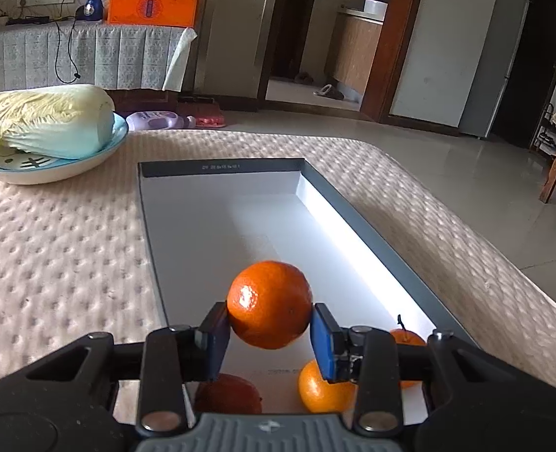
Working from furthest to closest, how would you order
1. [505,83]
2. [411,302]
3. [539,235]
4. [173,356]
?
[505,83], [539,235], [411,302], [173,356]

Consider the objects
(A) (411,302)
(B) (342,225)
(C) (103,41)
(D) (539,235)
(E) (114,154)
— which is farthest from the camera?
(D) (539,235)

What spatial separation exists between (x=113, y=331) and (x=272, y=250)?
14.7 centimetres

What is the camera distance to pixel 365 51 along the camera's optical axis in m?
2.782

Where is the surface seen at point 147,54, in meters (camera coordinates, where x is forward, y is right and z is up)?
(1.436, -0.578, 0.760)

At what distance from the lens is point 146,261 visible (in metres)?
0.271

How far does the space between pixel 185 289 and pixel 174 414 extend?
193mm

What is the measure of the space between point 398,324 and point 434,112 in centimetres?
287.1

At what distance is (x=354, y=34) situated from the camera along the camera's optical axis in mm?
2896

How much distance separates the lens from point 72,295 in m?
0.224

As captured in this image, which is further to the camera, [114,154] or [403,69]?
[403,69]

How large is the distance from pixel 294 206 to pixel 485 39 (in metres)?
3.027

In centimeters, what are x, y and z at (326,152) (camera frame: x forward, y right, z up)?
(53.4, 7.2, 10.9)

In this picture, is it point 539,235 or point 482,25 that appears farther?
point 482,25

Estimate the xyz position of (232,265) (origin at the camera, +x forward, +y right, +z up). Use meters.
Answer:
(0.281, -0.035, -0.030)

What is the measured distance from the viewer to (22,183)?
0.996ft

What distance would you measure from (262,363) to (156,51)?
1589 mm

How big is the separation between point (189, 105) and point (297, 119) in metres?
0.738

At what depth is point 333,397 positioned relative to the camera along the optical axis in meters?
0.174

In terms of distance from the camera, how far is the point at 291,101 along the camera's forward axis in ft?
8.299

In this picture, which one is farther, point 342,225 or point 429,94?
point 429,94

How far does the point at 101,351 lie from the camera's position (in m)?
0.088

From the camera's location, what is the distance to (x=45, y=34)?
1206 mm
